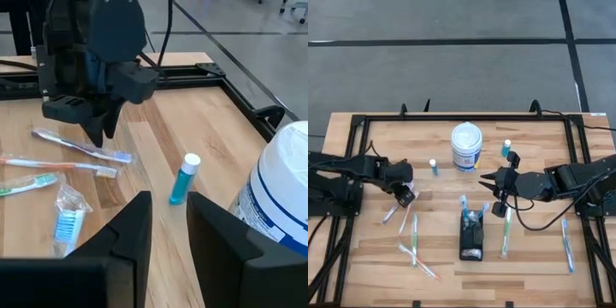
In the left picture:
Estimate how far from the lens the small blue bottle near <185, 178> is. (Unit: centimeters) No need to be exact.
I'd estimate 39 cm.
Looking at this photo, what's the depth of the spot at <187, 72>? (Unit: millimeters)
Approximately 708 mm.
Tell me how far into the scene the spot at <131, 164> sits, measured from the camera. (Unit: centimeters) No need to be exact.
48 cm, roughly.
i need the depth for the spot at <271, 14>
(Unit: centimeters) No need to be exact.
Somewhere near 420 cm.
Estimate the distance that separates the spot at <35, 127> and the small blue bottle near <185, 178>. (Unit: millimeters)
Close to 293 mm.
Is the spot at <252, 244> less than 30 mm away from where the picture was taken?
No
